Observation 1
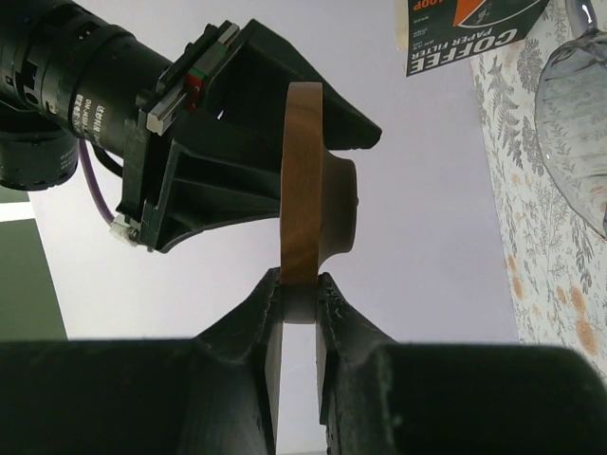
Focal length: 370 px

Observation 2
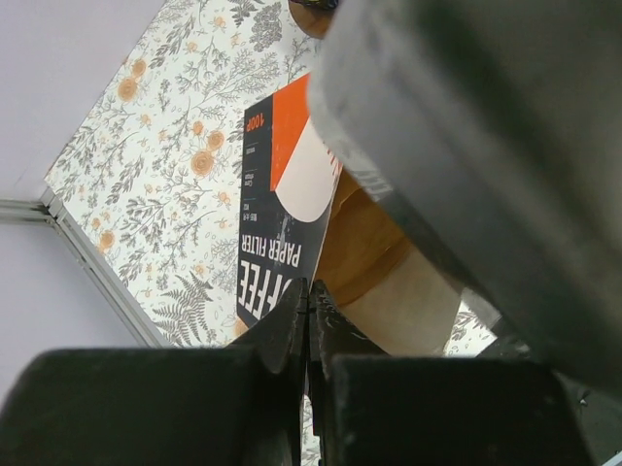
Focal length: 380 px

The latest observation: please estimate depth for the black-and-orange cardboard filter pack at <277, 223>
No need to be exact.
From where the picture was taken, the black-and-orange cardboard filter pack at <277, 223> is about 0.19 metres away.
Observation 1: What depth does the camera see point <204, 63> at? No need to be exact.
The camera is separated from point <204, 63> by 0.16 metres.
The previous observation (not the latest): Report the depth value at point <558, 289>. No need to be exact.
The estimated depth of point <558, 289> from the camera is 0.45 metres.
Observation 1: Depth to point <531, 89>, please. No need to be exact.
The camera is separated from point <531, 89> by 0.41 metres.
